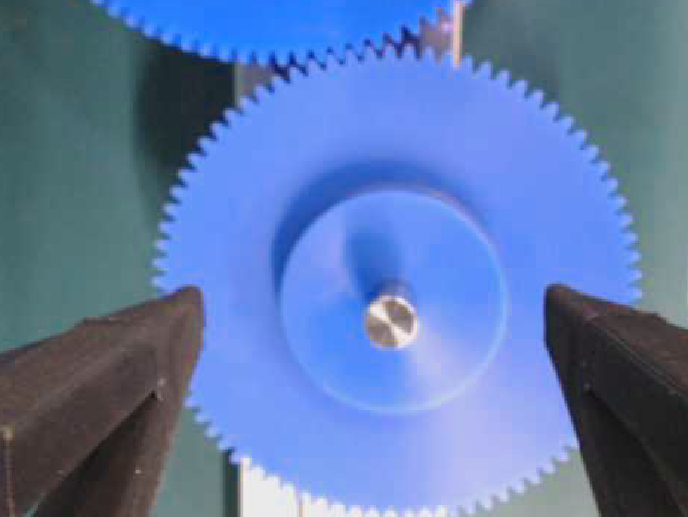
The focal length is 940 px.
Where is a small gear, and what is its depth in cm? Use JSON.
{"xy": [395, 298], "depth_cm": 21.2}
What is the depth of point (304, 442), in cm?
24.5
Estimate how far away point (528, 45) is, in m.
0.274
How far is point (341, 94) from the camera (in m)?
0.230
